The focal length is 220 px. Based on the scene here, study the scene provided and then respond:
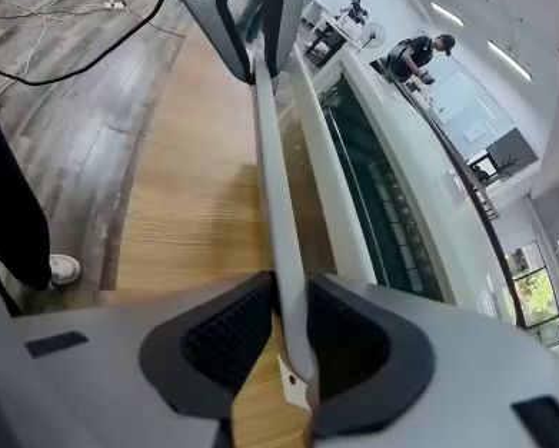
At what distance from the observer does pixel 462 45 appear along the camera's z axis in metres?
2.795

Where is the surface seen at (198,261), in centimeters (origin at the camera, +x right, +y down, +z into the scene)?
(-11.2, 5.4, 29.7)

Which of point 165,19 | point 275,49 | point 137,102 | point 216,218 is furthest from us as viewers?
point 165,19

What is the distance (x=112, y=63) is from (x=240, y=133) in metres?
1.505

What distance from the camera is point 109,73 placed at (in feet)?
3.266

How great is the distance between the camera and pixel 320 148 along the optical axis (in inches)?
4.95

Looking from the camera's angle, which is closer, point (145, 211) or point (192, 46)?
point (145, 211)

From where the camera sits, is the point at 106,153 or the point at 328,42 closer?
the point at 106,153

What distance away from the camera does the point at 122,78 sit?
3.421ft

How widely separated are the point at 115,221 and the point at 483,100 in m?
5.969

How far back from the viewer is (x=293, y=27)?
0.130m

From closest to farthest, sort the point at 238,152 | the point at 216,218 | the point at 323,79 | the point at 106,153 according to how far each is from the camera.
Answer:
the point at 323,79 < the point at 216,218 < the point at 238,152 < the point at 106,153

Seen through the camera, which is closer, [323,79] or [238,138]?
[323,79]

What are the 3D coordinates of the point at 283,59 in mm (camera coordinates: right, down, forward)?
(2, -141, 151)

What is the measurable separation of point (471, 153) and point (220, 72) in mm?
5237

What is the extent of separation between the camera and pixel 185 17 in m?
1.522

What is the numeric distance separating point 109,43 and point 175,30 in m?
0.711

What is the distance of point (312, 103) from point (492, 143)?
17.671 feet

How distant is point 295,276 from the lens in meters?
0.109

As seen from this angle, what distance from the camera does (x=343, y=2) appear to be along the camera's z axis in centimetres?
323.5

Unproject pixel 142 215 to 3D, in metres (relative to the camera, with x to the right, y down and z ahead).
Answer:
(-0.185, -0.005, 0.270)

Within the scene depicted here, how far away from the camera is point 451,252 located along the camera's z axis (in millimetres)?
132
